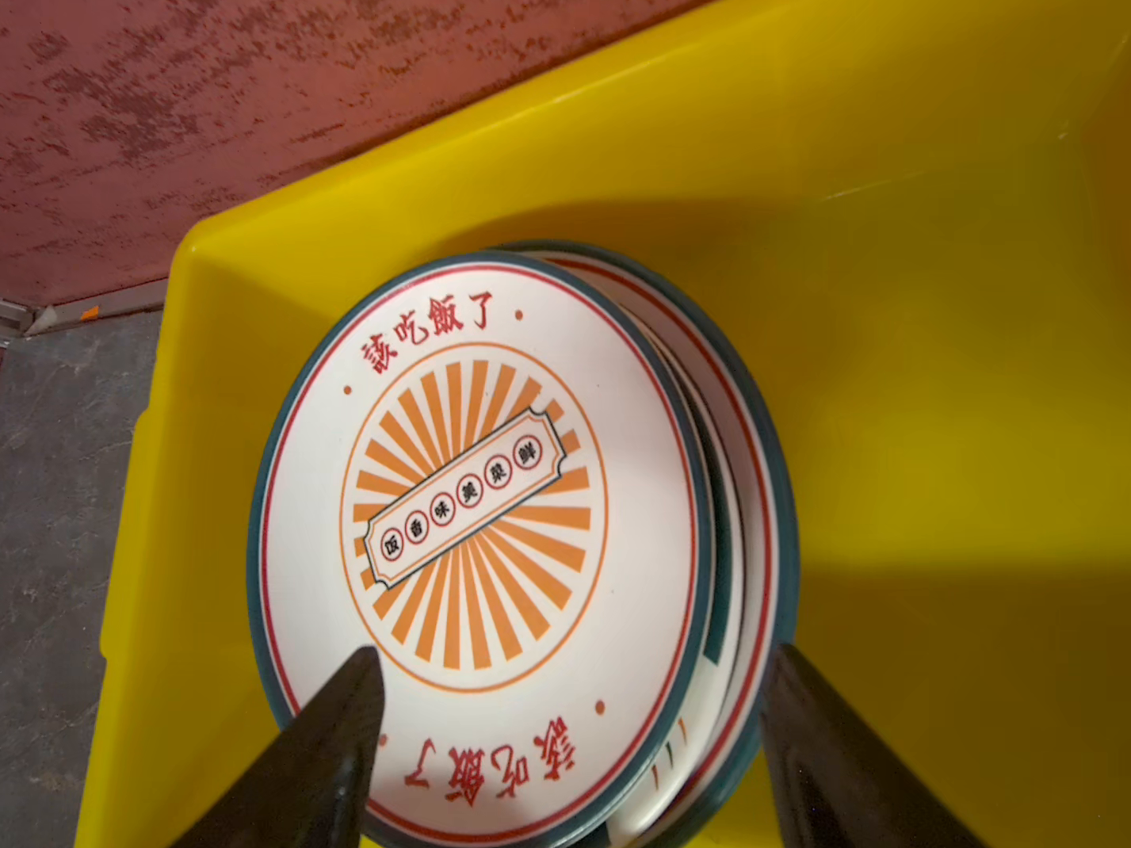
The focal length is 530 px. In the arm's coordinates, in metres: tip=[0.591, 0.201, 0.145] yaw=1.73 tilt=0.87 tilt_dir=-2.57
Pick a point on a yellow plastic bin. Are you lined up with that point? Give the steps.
Yellow plastic bin: pixel (972, 161)
Where the gripper would land if lowered vertically: (658, 644)
Offset right in the image: about 0.109 m
Offset up in the image: about 0.152 m
Image right, in the arm's axes = (cos(yaw), sin(yaw)) = (cos(1.73), sin(1.73)) = (-0.159, 0.987)
Image up, in the arm's axes = (-sin(yaw), cos(yaw)) = (-0.987, -0.159)
Move = offset right * image right + offset up * image up = 0.109 * (-0.159, 0.987) + 0.152 * (-0.987, -0.159) = (-0.167, 0.083) m
Target = tip + move = (0.591, 0.201) + (-0.167, 0.083) = (0.424, 0.284) m
Distance to move = sqrt((-0.167)^2 + 0.083^2) = 0.186 m
Lined up (within 0.02 m)? 0.186 >= 0.02, so no
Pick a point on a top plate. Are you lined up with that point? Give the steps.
Top plate: pixel (481, 527)
Where the gripper would land if lowered vertically: (658, 644)
Offset right in the image: about -0.063 m
Offset up in the image: about 0.031 m
Image right, in the arm's axes = (cos(yaw), sin(yaw)) = (cos(1.73), sin(1.73)) = (-0.159, 0.987)
Image up, in the arm's axes = (-sin(yaw), cos(yaw)) = (-0.987, -0.159)
Move = offset right * image right + offset up * image up = -0.063 * (-0.159, 0.987) + 0.031 * (-0.987, -0.159) = (-0.021, -0.067) m
Target = tip + move = (0.591, 0.201) + (-0.021, -0.067) = (0.570, 0.134) m
Distance to move = sqrt((-0.021)^2 + (-0.067)^2) = 0.070 m
Lined up (within 0.02 m)? 0.070 >= 0.02, so no
